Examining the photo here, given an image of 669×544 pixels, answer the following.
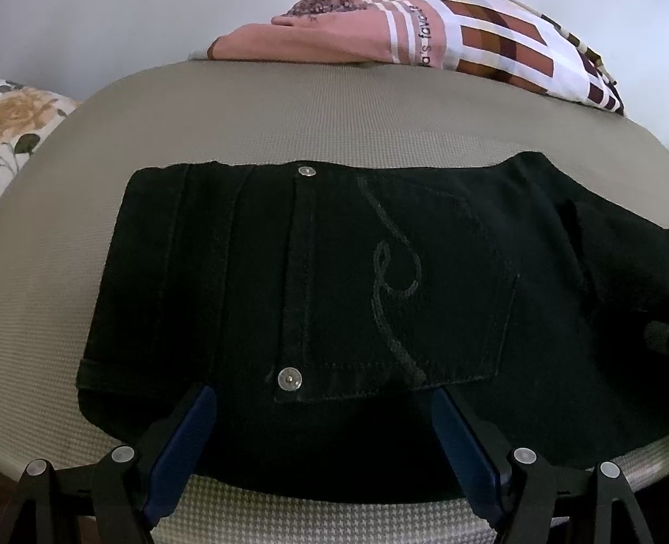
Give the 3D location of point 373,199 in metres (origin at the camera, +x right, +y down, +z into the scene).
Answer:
(0.021, -0.039, 0.176)

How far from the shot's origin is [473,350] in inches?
5.57

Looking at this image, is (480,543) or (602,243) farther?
(602,243)

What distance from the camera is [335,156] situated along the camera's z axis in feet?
0.85

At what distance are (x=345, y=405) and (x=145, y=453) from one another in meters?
0.08

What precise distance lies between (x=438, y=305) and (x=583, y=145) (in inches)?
14.58

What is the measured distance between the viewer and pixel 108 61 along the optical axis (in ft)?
1.59

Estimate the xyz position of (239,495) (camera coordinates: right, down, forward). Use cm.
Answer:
(-4.2, 9.9, 11.8)

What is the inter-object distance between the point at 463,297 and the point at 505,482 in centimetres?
10.3

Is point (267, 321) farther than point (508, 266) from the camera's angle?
No

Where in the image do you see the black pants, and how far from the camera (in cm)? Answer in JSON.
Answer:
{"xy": [375, 278], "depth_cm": 15.3}

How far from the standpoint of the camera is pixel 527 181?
216 millimetres

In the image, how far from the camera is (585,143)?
32.3cm

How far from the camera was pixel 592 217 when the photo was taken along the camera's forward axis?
19.2 centimetres

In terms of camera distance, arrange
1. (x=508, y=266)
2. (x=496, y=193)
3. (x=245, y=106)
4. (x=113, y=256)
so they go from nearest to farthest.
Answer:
1. (x=113, y=256)
2. (x=508, y=266)
3. (x=496, y=193)
4. (x=245, y=106)

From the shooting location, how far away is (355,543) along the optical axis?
105mm

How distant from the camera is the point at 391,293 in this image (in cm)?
15.0

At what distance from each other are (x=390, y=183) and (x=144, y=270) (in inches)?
5.50

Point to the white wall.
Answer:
(106,4)
